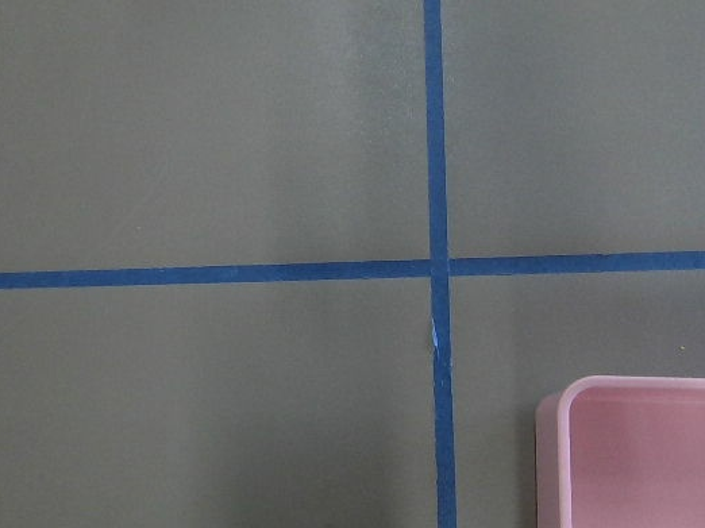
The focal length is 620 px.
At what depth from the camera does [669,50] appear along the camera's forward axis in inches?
14.17

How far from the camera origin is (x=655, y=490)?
318 millimetres

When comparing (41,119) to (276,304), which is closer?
(276,304)

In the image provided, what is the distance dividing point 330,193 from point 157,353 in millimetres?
137

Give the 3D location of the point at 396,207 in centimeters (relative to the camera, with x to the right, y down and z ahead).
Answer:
(2.5, -3.3, 36.3)

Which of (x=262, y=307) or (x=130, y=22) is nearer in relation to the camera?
(x=262, y=307)

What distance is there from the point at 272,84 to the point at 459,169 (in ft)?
0.412

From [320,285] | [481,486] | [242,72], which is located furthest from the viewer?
[242,72]

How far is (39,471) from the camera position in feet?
1.180

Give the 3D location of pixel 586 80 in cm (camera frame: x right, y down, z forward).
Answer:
(13.6, -10.6, 36.3)

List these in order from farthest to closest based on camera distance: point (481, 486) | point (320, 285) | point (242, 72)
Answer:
point (242, 72) → point (320, 285) → point (481, 486)

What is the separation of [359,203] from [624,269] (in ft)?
0.501

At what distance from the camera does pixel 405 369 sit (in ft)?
1.136

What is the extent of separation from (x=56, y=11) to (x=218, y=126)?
0.138 meters

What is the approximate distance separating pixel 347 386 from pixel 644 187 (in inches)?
7.91

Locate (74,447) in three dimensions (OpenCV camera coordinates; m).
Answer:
(-0.160, 0.106, 0.360)

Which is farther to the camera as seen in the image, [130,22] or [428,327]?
[130,22]

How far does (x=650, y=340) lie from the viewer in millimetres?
335

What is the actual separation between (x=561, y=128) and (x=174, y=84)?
0.234m

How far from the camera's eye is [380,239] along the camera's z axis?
14.19 inches

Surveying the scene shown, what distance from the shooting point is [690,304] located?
0.335 meters

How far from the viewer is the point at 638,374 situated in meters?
0.332

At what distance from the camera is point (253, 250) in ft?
1.207
